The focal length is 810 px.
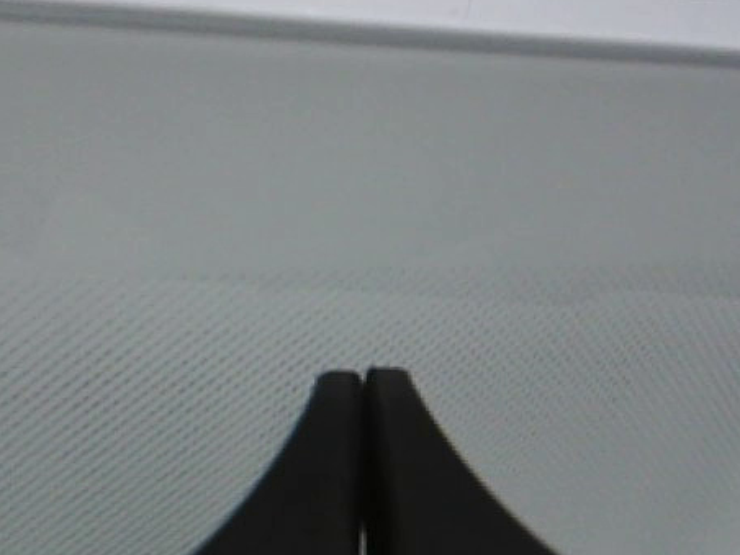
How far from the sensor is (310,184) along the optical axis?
12.5cm

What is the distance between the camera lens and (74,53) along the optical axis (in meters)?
0.109

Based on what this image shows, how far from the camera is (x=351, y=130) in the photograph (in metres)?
0.122

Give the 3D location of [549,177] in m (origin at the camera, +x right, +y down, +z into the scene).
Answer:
(0.029, -0.016, 0.132)

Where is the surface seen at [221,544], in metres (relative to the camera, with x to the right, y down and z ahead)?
(-0.014, 0.024, 0.076)

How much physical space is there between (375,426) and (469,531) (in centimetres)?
2.5

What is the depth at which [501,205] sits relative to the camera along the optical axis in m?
0.134

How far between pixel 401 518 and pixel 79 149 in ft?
0.233

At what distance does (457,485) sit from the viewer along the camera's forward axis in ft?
0.285

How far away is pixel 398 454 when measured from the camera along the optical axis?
9.3 cm

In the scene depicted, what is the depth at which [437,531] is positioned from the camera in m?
0.078

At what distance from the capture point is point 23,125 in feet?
0.371

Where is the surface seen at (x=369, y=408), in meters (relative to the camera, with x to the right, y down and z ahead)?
(0.000, 0.017, 0.105)

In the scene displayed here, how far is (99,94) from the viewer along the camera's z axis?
4.43 inches
